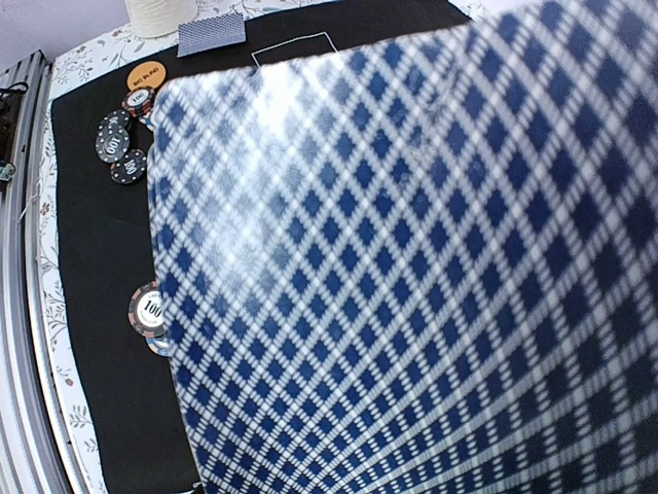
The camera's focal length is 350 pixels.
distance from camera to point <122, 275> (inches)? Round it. 10 in
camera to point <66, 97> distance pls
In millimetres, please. 320 mm
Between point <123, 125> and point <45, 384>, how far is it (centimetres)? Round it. 26 cm
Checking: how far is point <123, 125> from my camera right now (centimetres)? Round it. 31 cm
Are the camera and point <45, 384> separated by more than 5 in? yes
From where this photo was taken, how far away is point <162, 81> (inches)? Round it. 14 in
